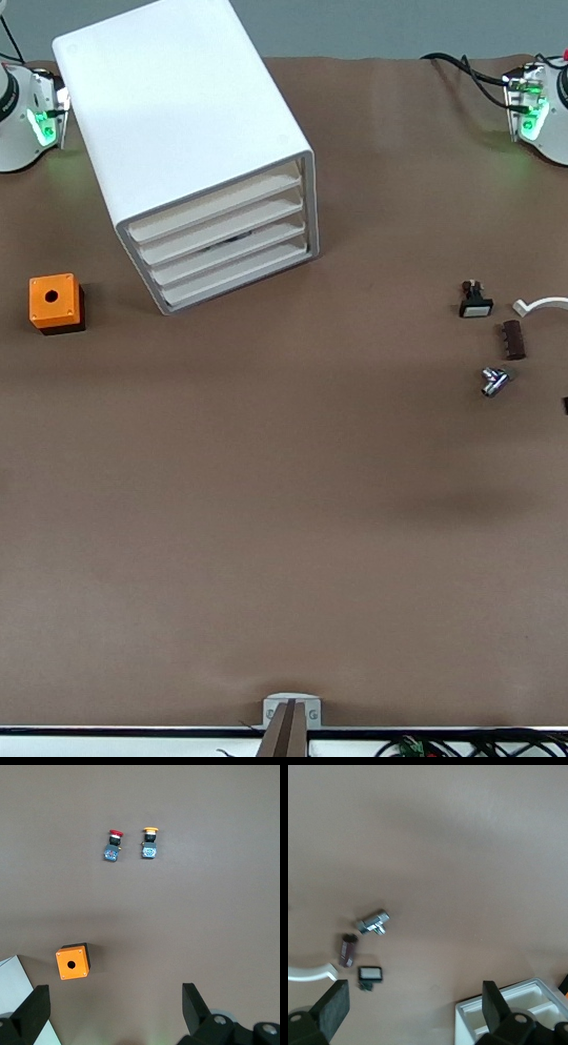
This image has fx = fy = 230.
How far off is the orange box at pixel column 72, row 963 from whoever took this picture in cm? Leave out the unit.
60.6
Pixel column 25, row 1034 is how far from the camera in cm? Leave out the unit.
11.5
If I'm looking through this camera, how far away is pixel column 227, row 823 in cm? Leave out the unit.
62.1
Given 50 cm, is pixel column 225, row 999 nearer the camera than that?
no
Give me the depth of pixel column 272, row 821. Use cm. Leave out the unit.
62.4
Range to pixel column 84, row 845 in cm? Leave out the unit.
61.5
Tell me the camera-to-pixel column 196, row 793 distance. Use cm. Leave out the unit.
60.7
